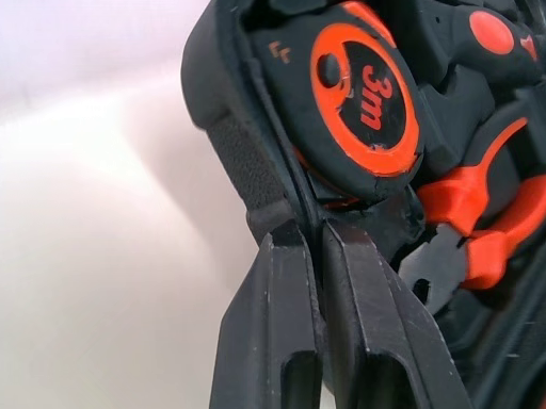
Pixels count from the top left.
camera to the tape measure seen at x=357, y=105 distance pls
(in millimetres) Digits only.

100

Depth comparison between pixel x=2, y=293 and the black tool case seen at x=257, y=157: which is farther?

pixel x=2, y=293

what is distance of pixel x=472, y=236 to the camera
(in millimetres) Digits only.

128

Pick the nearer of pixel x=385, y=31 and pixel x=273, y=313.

pixel x=273, y=313

